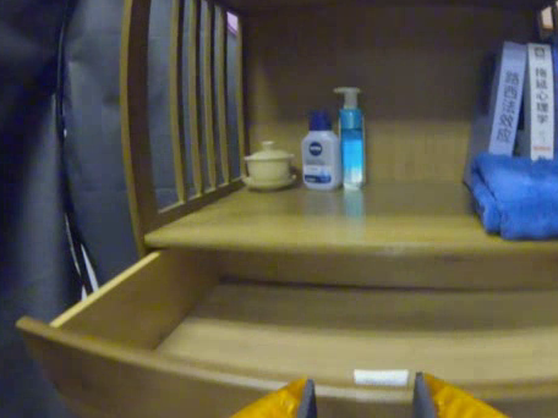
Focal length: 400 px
### When you look at this picture and think about how far things are from the camera, which would you say is nearer, the folded blue towel at (x=556, y=194) or the teacup at (x=269, y=166)?
folded blue towel

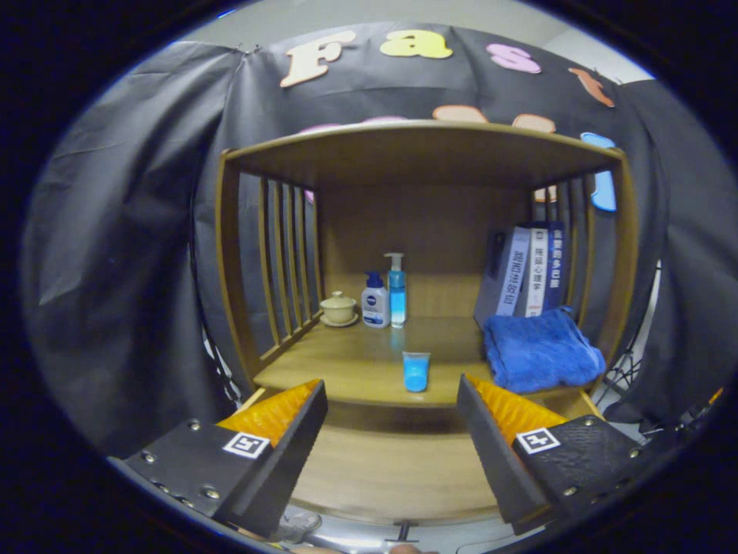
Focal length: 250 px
### When you look at this picture and think about how far things are from the camera, which would you say is nearer, the open drawer at (x=396, y=469) or the countertop at (x=349, y=361)?
open drawer

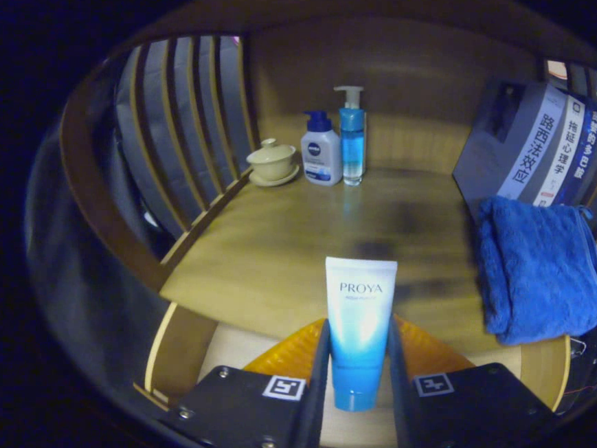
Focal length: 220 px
### When you look at this picture and think about how far things are from the camera, which would you say is nearer, the tabletop at (x=272, y=240) or the tube at (x=360, y=323)?
tube

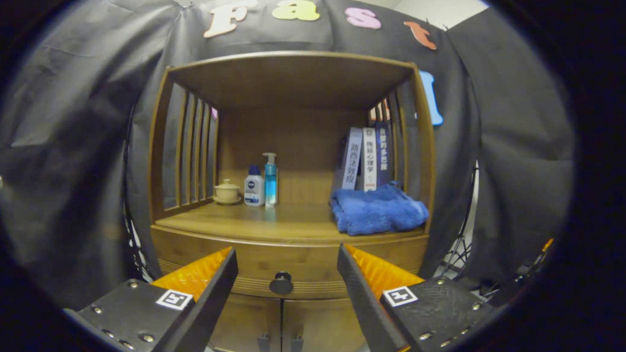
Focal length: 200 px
### When you look at this picture and think about how far things are from the camera, which would you say is nearer, the blue pump bottle at (x=271, y=180) or the dark round knob at (x=280, y=284)?
dark round knob

